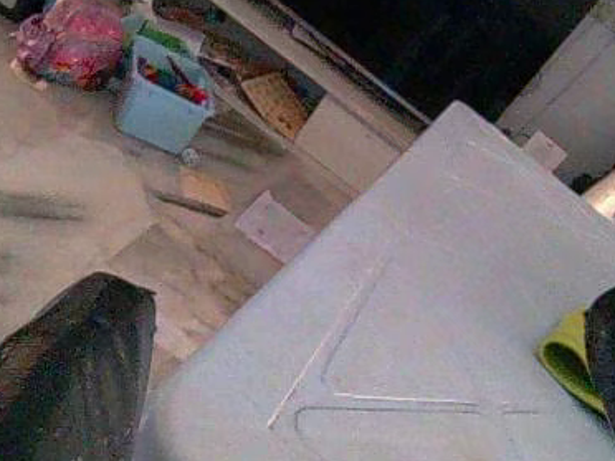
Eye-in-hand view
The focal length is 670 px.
> So how far away from us is point x=214, y=390 in this picture? Measure in cm. Leave out the unit.
16.6
> I need to know: is point x=543, y=455 over 20 centimetres from the camera?
Yes.
> Can you measure point x=438, y=263 to point x=314, y=273? Measure in cm. Leave out the unit.
13.0
> How far into the scene is point x=518, y=418, counting from the camera? Measure in cm. Leave out the unit.
25.4
> how much farther is point x=185, y=238 compared to point x=314, y=273
Measure in cm. Leave out the unit.
134.2
> Checking: how far is point x=71, y=403 from my camera right now? Measure in cm. Leave out the unit.
7.0
